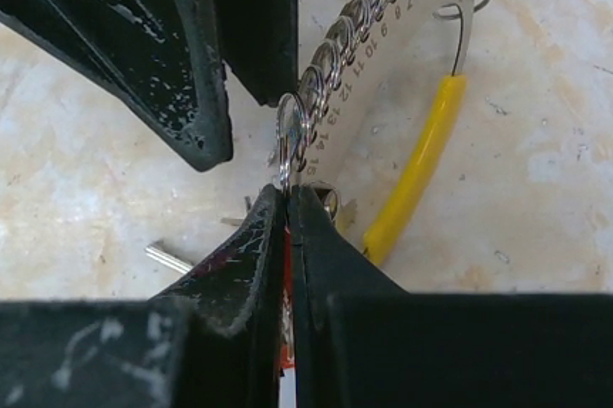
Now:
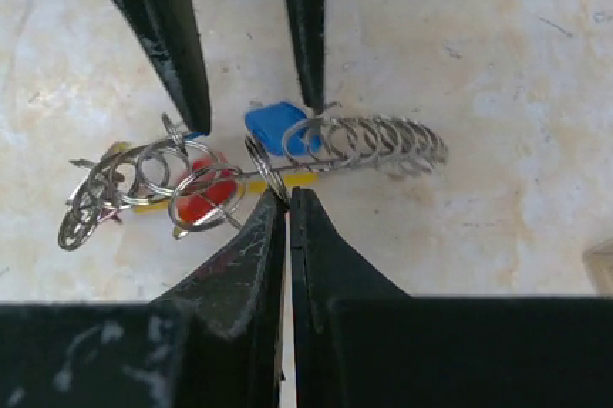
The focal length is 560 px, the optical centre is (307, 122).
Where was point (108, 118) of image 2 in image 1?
[99, 200]
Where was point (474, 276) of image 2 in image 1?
hidden
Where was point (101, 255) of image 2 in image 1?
hidden
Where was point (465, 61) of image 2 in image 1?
[514, 118]
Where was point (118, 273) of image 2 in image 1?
hidden
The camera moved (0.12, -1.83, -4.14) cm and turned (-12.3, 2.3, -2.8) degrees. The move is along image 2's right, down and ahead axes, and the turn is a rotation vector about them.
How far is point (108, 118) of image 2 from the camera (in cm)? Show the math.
Match in image 1: (99, 200)
Lens distortion: small
Without the rotation = (99, 200) rotated by (12.3, -2.3, 2.8) degrees = (73, 69)
Disparity in y = 69 - 118 = -49 px
Pixels from centre = 69 - 122 = -53 px
Depth = (focal length * move down - pixels from centre * move ahead) / disparity = (560 * (-1.83) - (-53) * (-4.14)) / (-49) = (-1024.8 - 219.42) / (-49) = -1244.22 / (-49) = 25.4 cm
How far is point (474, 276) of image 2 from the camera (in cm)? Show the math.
Match in image 1: hidden, so can't triangulate
Estimated depth ~ 27.4 cm
